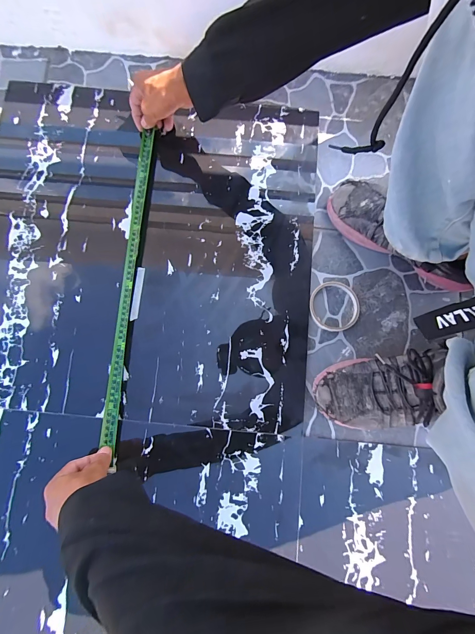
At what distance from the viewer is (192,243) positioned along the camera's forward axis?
508mm

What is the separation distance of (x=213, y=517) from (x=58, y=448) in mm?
255

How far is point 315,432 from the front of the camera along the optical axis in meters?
0.47

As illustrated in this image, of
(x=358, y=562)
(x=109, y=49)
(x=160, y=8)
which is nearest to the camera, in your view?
(x=358, y=562)

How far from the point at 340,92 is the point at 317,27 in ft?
1.22

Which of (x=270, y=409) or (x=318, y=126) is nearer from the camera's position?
(x=270, y=409)

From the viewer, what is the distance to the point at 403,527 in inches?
17.45

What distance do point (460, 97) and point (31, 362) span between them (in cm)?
59.5

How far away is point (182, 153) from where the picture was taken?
53.5cm

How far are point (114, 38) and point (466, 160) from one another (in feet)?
2.17

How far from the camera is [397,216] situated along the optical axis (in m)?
0.36

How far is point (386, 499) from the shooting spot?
0.45 metres

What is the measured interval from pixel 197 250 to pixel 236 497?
401 mm

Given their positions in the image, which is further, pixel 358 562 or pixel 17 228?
pixel 17 228

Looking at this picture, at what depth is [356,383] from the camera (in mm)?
440

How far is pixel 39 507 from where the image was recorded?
1.405ft

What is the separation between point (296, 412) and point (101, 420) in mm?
308

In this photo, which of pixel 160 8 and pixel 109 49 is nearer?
pixel 160 8

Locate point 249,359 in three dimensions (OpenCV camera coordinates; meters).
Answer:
(0.020, 0.070, 0.478)

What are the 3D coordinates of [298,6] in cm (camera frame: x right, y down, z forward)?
(5.6, -28.4, 26.8)

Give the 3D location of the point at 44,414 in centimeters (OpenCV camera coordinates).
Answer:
(-30.2, 15.2, 45.6)

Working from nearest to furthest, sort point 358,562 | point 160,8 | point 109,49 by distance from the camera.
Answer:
1. point 358,562
2. point 160,8
3. point 109,49

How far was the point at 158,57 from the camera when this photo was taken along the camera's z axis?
579 millimetres
